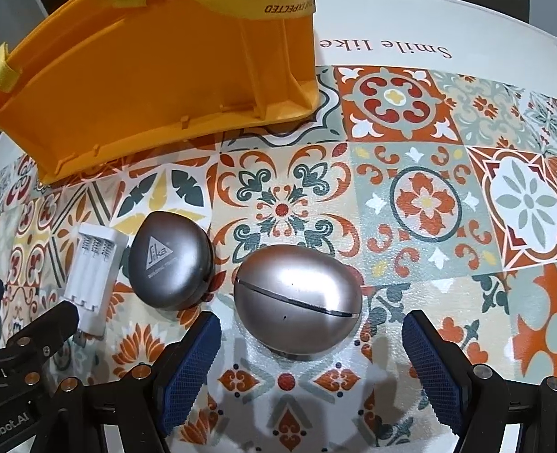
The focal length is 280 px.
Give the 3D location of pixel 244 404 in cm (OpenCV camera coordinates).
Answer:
(-2.1, 9.6, 13.0)

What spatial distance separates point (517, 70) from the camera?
0.21m

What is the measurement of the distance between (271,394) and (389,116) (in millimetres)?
206

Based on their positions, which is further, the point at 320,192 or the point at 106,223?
the point at 106,223

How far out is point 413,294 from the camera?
139 mm

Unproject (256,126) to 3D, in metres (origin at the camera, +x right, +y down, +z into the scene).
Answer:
(-0.018, -0.076, 0.206)

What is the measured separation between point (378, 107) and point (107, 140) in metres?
0.23

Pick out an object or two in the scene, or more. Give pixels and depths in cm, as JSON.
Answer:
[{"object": "patterned tile runner", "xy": [443, 183], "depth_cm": 16.4}, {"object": "egg-shaped case", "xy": [297, 301], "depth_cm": 12.0}, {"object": "grey case", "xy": [169, 265], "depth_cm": 14.0}]

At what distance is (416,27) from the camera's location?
0.836ft

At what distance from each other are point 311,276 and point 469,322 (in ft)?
0.32

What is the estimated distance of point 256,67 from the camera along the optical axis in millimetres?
151

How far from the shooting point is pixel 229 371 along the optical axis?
0.455 feet

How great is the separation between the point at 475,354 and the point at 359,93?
0.21 meters

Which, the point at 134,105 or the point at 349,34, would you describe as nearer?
the point at 134,105

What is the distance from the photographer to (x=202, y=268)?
0.468 feet

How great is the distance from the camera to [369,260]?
152 millimetres

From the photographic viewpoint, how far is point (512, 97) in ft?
0.63

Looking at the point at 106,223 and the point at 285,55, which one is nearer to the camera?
the point at 285,55
